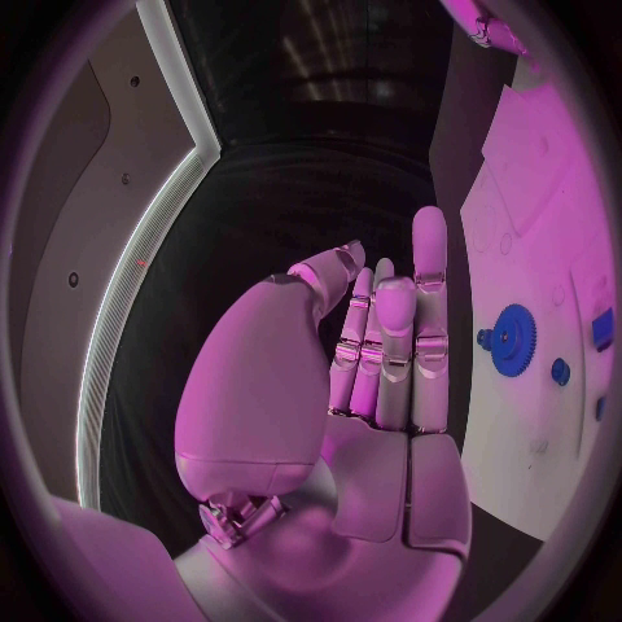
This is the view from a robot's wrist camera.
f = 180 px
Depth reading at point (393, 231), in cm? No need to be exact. 59 centimeters
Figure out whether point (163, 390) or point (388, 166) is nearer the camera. point (163, 390)
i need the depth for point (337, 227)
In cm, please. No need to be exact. 64 centimeters
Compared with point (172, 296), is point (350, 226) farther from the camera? no
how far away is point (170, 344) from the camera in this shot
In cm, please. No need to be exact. 65 centimeters
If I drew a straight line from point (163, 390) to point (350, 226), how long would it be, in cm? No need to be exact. 97 centimeters
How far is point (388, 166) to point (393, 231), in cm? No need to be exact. 37 centimeters
